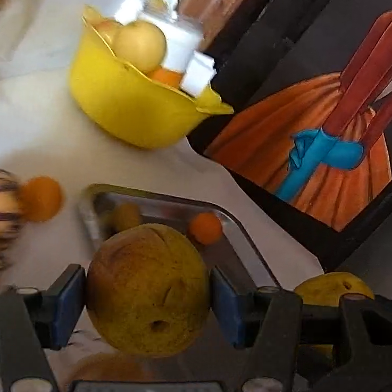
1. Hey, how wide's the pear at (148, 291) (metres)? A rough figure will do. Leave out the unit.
0.05
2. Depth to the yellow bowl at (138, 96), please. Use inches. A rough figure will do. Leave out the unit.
16
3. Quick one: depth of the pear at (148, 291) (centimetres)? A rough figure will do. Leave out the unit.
14
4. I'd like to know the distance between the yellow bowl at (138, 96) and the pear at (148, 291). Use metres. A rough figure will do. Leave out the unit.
0.30
